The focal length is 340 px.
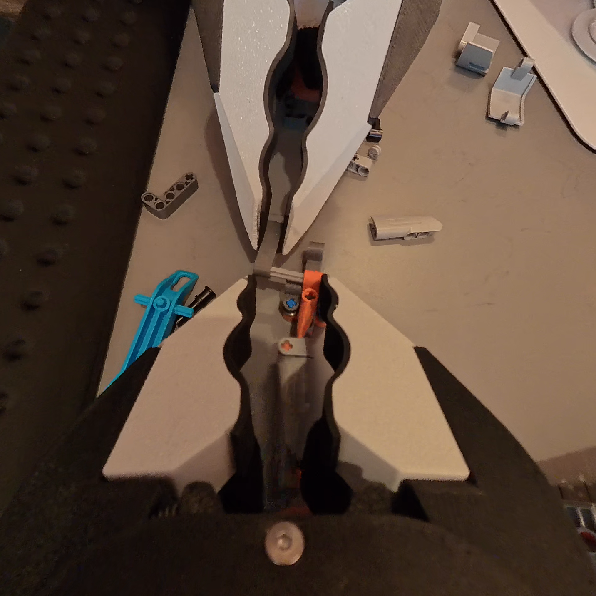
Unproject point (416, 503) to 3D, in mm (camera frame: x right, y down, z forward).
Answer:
(21, 37, 59)

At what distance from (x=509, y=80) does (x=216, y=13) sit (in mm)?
223

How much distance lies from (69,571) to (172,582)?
0.01 m

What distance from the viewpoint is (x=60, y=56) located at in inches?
7.90

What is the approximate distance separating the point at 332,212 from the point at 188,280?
0.09 metres

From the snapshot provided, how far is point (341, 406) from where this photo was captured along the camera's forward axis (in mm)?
75

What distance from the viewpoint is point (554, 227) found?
0.21 meters

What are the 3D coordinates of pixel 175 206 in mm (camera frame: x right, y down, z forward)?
(-69, -50, 187)

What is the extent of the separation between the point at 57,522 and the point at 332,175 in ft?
0.46

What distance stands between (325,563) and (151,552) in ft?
0.08

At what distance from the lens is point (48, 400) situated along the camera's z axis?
0.417ft

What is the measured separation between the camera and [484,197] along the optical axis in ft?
0.71

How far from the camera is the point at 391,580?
44 mm

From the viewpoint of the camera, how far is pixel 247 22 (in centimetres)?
12.8

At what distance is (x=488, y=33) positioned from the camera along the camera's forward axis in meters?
0.29

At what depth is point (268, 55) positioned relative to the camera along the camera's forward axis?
0.430 ft

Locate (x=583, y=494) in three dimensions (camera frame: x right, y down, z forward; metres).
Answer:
(0.124, 0.086, 0.146)
